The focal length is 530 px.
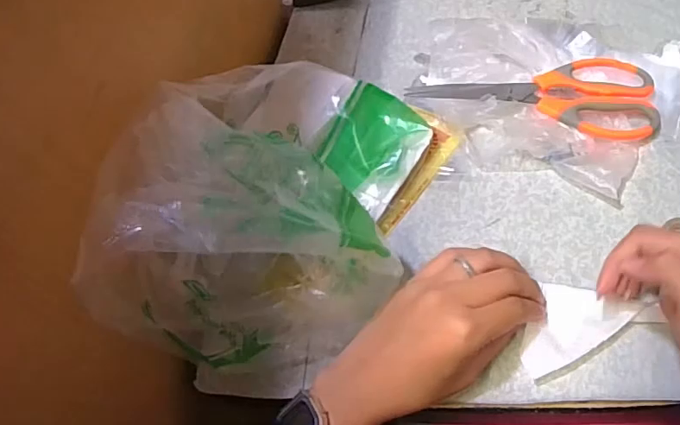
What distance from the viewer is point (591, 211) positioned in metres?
0.358

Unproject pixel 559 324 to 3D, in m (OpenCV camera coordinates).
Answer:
(0.139, 0.072, 0.314)

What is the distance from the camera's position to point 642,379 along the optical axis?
0.944 ft

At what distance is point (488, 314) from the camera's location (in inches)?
10.86

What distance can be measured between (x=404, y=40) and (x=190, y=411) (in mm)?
375

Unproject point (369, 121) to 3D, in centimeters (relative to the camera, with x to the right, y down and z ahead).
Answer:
(2.1, -7.1, 41.0)

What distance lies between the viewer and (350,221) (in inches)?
11.70

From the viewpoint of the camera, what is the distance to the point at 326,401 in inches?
11.73

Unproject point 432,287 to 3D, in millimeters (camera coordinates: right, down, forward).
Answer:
(52, 42, 295)

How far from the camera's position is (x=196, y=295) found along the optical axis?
307mm

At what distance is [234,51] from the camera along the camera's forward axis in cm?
46.4

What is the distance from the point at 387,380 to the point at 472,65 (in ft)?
0.872

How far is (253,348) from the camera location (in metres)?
0.345

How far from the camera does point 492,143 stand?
1.322ft
